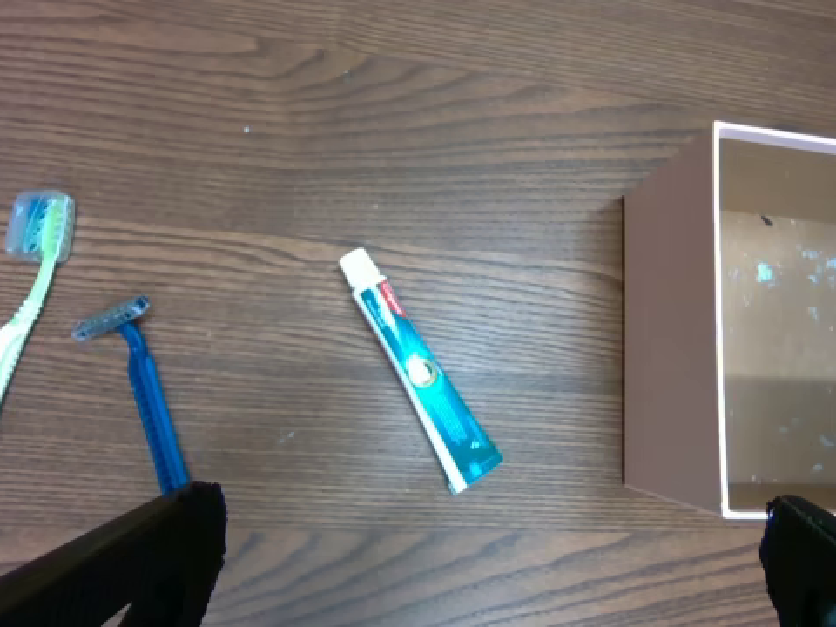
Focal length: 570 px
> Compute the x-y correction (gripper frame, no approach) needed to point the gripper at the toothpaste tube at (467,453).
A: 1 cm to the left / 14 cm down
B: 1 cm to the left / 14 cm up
A: 1 cm to the left / 14 cm down
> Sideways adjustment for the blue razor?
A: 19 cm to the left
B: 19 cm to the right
A: 19 cm to the left
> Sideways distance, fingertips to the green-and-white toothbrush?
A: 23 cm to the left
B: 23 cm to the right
A: 23 cm to the left
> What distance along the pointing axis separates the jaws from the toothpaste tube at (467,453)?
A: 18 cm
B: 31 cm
A: 18 cm
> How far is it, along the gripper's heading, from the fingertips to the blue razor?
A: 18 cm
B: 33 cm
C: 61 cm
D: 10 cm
A: 18 cm
